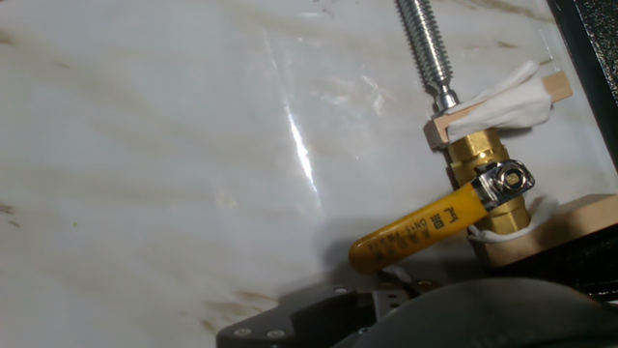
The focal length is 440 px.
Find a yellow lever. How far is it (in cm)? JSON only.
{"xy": [435, 222], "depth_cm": 23.0}
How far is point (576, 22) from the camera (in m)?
0.255
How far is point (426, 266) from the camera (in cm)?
26.1
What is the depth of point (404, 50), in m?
0.268
